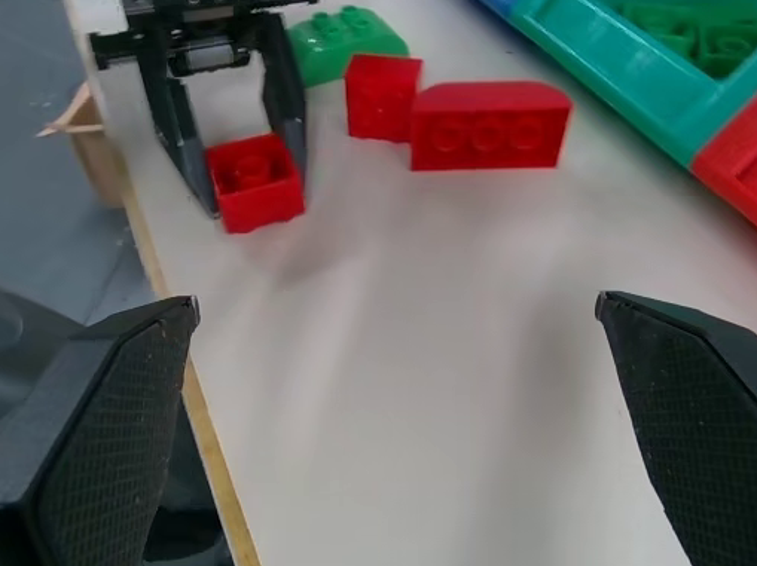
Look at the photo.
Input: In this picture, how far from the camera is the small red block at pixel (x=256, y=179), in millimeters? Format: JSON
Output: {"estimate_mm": 220}
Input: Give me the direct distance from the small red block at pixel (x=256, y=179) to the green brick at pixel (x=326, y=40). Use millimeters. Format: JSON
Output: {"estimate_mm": 101}
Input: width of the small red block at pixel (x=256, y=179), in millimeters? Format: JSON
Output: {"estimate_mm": 32}
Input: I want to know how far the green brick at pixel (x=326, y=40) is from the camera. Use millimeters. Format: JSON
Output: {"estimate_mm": 284}
